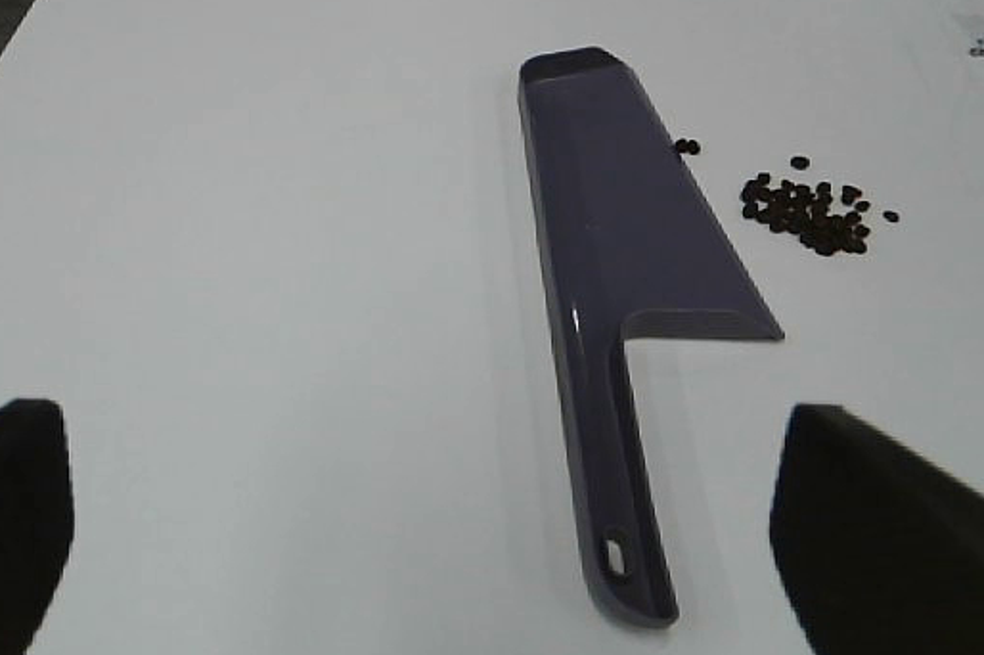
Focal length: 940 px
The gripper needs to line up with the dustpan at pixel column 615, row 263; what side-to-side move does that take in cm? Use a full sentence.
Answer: The side offset from the fingertips to the dustpan works out to 9.4 centimeters to the right.
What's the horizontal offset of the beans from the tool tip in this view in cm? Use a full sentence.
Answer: Centering the tool tip on the beans calls for a sideways translation of 20.1 centimeters to the right.
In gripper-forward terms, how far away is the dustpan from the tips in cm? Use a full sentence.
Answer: Moving straight along its axis, the tool tip reaches the level of the dustpan after 31.3 centimeters.
